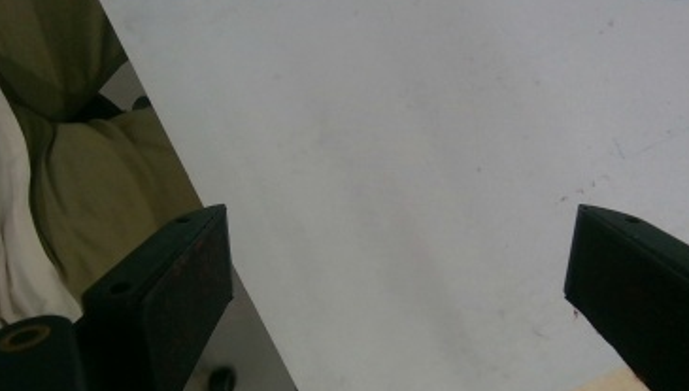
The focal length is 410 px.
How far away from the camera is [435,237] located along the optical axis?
0.255m

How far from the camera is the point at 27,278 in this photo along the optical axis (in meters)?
0.325

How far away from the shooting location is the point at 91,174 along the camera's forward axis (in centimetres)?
34.8

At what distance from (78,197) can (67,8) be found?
17.6 centimetres

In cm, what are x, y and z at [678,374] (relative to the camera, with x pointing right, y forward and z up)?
(5.6, 6.6, -3.0)

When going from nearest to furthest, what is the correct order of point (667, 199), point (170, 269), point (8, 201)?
point (170, 269)
point (667, 199)
point (8, 201)

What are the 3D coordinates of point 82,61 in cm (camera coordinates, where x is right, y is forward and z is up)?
(-25.0, 40.1, 12.8)

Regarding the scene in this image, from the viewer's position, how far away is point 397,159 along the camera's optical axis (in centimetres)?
25.4

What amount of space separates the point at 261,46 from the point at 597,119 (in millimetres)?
213

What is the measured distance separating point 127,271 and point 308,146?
0.192 m

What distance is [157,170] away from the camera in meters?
0.351

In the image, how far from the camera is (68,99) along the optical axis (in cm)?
40.5

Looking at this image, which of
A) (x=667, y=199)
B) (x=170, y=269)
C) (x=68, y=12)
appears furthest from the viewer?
(x=68, y=12)

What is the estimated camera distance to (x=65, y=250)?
13.19 inches

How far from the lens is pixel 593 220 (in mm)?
86

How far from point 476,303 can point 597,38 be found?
0.593ft

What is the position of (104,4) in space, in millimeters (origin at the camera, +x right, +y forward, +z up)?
(-146, 256, 117)

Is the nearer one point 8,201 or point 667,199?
point 667,199

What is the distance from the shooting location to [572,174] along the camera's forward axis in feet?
0.823

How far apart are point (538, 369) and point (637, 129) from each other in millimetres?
164

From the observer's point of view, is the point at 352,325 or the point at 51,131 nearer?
the point at 352,325

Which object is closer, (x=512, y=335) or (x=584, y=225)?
(x=584, y=225)

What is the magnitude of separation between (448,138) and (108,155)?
284 millimetres
